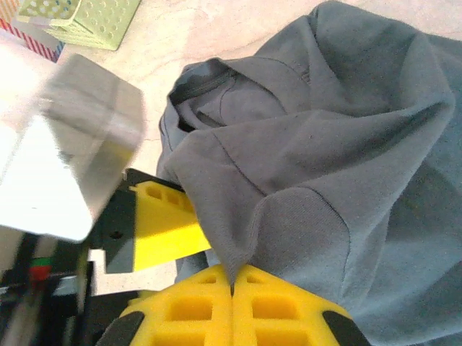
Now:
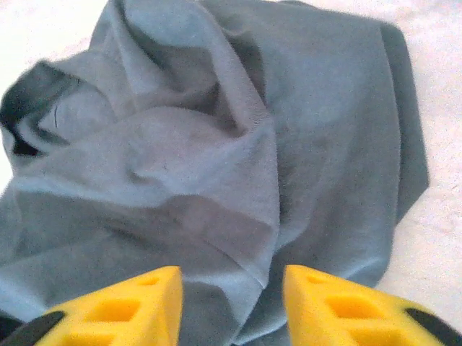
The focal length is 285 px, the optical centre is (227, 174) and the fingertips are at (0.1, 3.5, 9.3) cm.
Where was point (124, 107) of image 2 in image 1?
[296, 106]
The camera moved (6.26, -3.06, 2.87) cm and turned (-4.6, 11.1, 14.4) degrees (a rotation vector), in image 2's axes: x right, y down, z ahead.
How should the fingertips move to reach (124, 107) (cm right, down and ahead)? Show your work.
Same point in image 1: (296, 106)
Lens distortion: small
Without the rotation = (296, 106) rotated by (4.6, -11.1, -14.4) degrees = (219, 75)
Disparity in x = 219 - 124 = 95 px
Pixels from centre = 219 - 227 = -8 px
Depth = (focal length · move right - pixels from centre · move ahead) / disparity = (285 · 6.26 - (-8) · 2.87) / 95 = (1784.1 - (-22.96)) / 95 = 1807.06 / 95 = 19.0 cm
Right of the camera = (x - centre x) · depth / focal length = (124 - 227) · 19.0 / 285 = -6.9 cm
Down from the camera = (y - centre y) · depth / focal length = (107 - 174) · 19.0 / 285 = -4.5 cm
Offset = (right, down, depth) - fingertips = (-6.9, -4.5, 19.0) - (0.1, 3.5, 9.3) = (-7.0, -8.0, 9.7) cm
Between the fingers? no
